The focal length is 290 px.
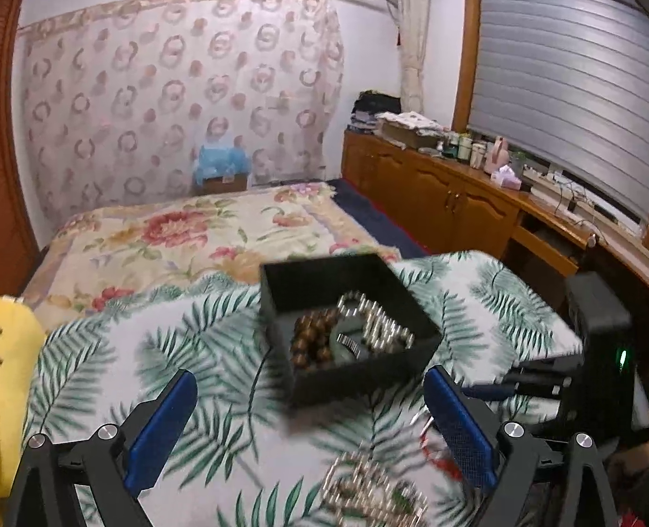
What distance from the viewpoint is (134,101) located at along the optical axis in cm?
134.4

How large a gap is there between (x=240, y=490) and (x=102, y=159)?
2082 millimetres

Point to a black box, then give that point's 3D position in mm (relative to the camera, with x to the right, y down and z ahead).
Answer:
[359, 374], at (26, 81, 201)

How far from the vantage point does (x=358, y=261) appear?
305 mm

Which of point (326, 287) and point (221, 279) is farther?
point (221, 279)

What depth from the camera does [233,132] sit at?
5.990 feet

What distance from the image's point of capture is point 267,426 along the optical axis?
0.628 feet

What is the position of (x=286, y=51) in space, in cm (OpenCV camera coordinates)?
(-24.1, -150.8, 163.1)

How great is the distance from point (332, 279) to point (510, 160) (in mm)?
1640

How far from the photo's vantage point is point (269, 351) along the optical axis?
253mm

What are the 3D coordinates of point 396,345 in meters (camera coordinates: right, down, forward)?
(0.065, 0.073, 0.247)

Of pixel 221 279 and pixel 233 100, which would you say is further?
pixel 233 100

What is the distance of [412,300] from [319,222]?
3.037 ft

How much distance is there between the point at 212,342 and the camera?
25.2 centimetres

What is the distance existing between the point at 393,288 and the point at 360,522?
213mm

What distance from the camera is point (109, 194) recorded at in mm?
1552

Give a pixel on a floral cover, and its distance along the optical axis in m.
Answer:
(199, 238), 0.970 m

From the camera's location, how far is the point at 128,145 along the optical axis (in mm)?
1470

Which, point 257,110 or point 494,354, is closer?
point 494,354
